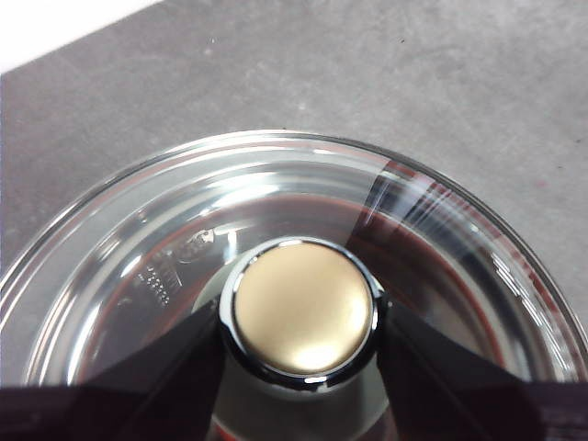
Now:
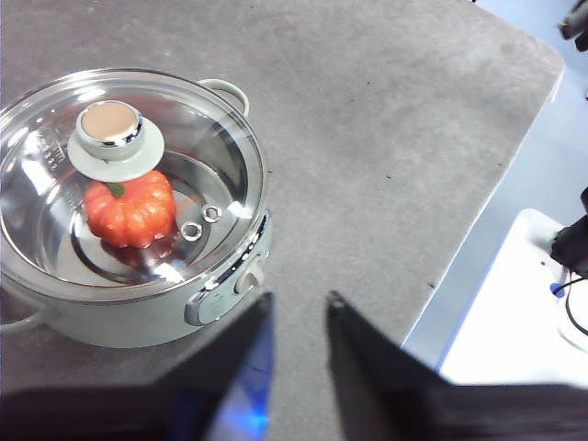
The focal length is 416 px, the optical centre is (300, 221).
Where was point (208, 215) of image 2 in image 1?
hidden
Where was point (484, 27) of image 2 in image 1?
out of view
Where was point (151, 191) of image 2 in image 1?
hidden
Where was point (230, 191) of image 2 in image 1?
hidden
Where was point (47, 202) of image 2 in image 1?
hidden
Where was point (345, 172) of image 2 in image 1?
[575, 286]
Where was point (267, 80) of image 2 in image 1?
[435, 140]
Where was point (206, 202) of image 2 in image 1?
hidden
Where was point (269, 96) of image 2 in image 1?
[441, 163]
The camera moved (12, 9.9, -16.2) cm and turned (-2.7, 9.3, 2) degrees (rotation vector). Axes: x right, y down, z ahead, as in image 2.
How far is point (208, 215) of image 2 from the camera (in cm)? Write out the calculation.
In image 1: hidden, so can't triangulate
Estimated depth ~ 46.4 cm
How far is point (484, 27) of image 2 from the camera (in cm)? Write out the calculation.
In image 1: out of view, so can't triangulate
Estimated depth ~ 79.7 cm
